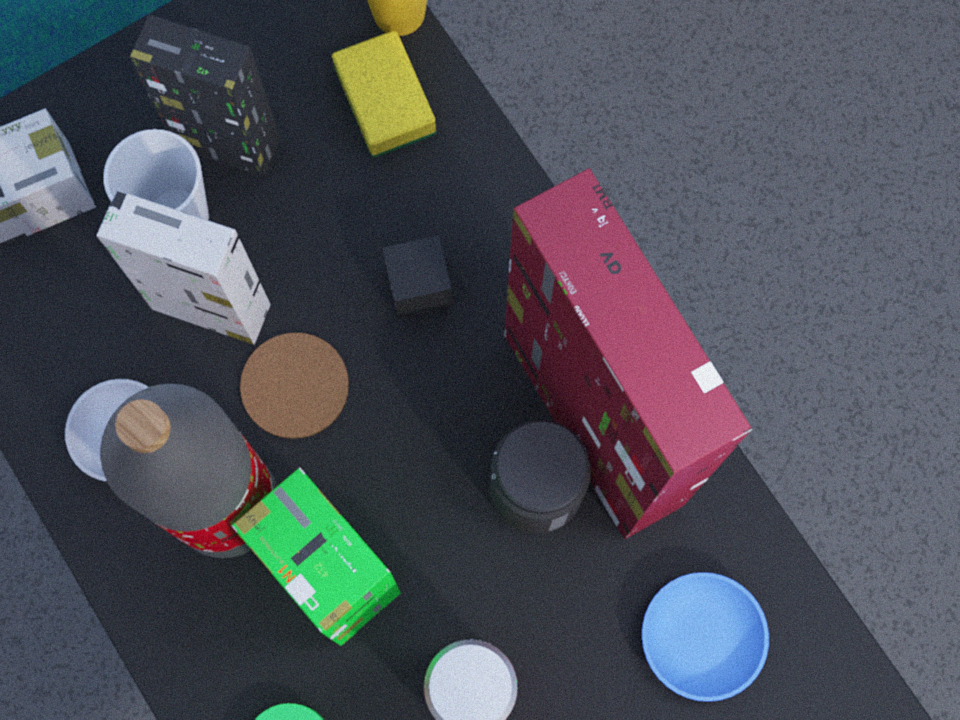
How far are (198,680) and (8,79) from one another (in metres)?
0.651

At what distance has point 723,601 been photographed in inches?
45.60

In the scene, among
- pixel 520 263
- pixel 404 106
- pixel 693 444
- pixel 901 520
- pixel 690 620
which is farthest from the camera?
pixel 901 520

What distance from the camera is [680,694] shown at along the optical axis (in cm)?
112.4

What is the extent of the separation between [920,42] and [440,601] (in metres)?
1.373

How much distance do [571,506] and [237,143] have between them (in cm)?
40.5

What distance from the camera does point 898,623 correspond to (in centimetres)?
194.1

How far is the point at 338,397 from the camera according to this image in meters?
1.202

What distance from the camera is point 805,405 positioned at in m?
2.015

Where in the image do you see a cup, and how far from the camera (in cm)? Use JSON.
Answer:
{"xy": [158, 171], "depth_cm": 121.4}

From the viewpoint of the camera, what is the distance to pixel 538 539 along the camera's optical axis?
3.863 ft

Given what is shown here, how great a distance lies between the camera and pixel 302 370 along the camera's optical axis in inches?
47.56

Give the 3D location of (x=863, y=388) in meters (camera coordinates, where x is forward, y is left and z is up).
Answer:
(2.021, -0.532, -0.040)

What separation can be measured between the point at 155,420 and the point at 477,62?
4.464 ft

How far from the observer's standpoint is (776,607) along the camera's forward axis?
1164 mm

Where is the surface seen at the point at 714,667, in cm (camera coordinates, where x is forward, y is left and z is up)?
(114.8, -18.5, -24.2)

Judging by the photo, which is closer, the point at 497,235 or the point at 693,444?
the point at 693,444

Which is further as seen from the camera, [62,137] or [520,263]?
[62,137]

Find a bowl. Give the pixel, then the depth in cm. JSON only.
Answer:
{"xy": [705, 636], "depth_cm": 115.4}
